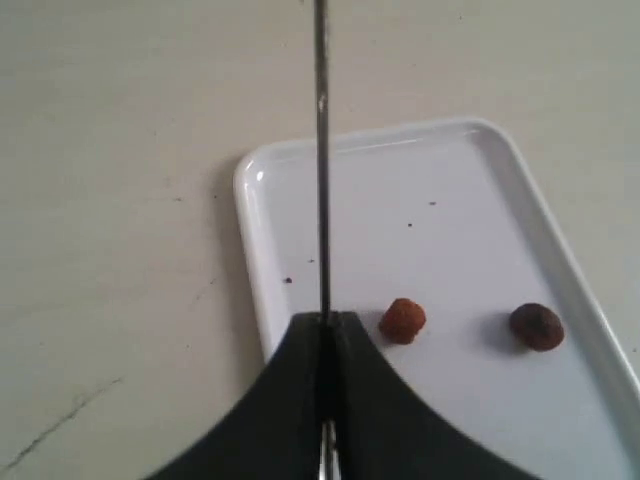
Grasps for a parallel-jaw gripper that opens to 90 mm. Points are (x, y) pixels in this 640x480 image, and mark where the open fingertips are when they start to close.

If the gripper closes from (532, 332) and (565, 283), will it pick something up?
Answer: No

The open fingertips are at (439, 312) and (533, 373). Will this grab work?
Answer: No

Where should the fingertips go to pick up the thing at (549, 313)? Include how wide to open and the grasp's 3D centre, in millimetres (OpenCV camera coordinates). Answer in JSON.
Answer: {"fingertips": [[513, 358], [547, 305]], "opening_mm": 41, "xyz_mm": [121, 65, 283]}

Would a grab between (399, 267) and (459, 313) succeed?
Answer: No

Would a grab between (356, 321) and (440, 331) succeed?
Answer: Yes

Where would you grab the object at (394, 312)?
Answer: [[369, 300], [430, 351]]

